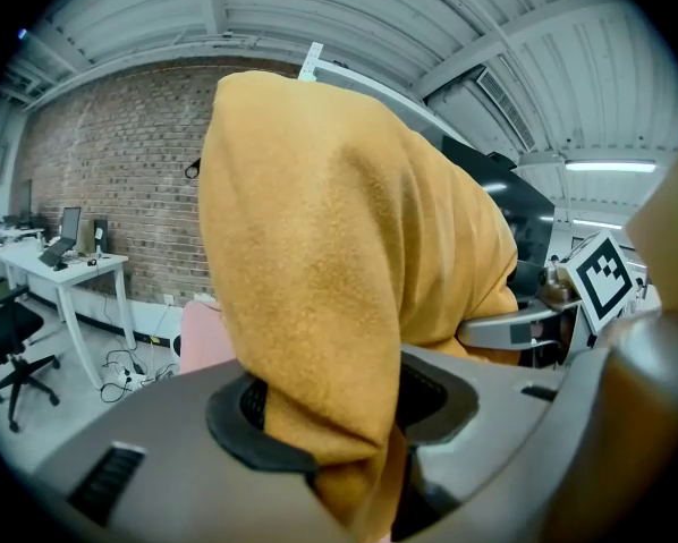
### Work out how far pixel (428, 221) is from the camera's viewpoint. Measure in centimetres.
10.5 cm

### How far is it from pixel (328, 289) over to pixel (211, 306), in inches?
18.3 in

